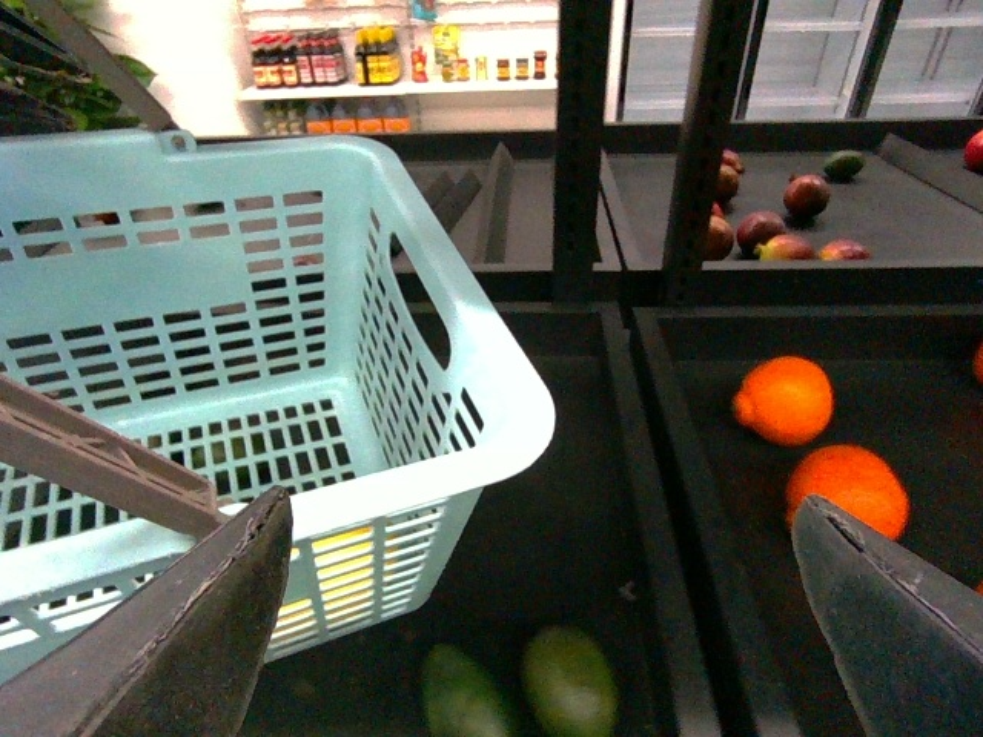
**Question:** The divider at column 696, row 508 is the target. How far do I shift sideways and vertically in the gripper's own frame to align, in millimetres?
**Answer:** Move 152 millimetres right and 262 millimetres down.

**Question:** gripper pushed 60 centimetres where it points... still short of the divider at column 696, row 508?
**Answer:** no

